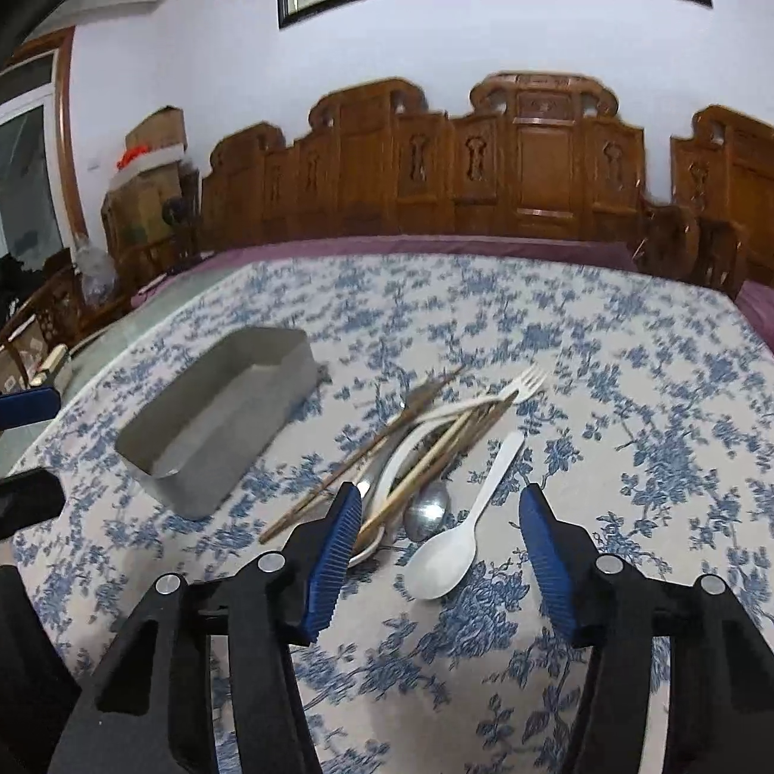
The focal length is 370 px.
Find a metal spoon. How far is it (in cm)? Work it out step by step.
Location: (424, 517)
Opposite edges: (411, 501), (443, 520)
Span in pixels = sqrt((443 - 411)^2 + (520 - 501)^2) = 37 px
Physical span ≈ 2.5 cm
Distance from the camera = focal length * physical span / span in pixels = 370 * 2.5 / 37 = 25.0 cm
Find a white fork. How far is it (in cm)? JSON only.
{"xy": [533, 377], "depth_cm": 34.8}
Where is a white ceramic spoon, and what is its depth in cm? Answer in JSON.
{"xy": [440, 562], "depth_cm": 19.9}
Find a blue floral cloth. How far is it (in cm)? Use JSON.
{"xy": [672, 439], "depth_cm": 27.0}
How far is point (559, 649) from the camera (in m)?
0.16
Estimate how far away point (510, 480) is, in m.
0.26
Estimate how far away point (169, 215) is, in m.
1.26
